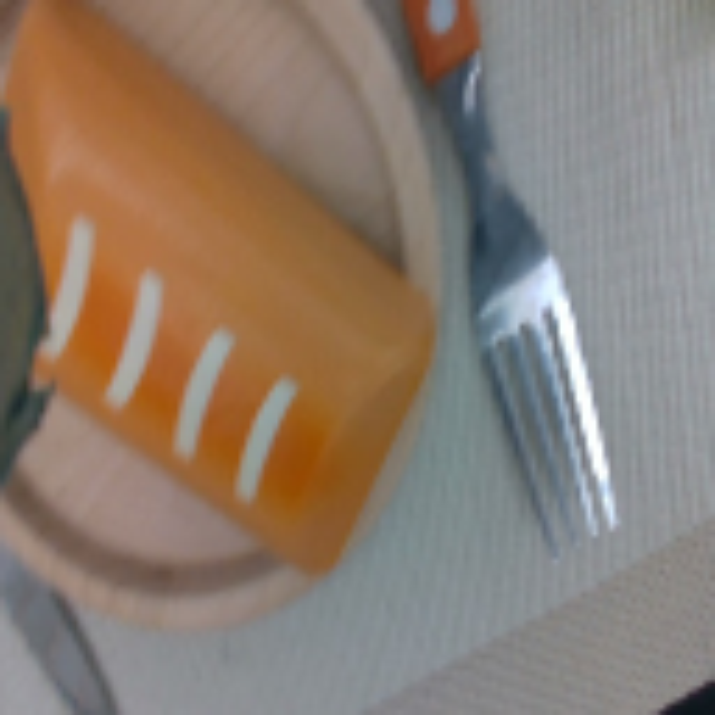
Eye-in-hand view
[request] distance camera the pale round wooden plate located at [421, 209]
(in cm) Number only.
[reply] 15.5
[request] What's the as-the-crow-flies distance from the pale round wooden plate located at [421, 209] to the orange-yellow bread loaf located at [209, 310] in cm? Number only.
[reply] 5.2
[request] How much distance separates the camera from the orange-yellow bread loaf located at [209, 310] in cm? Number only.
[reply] 13.7
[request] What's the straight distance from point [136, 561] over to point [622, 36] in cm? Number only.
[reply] 15.9
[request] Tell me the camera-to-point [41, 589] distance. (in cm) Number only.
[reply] 20.5
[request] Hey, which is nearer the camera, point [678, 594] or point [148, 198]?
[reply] point [148, 198]
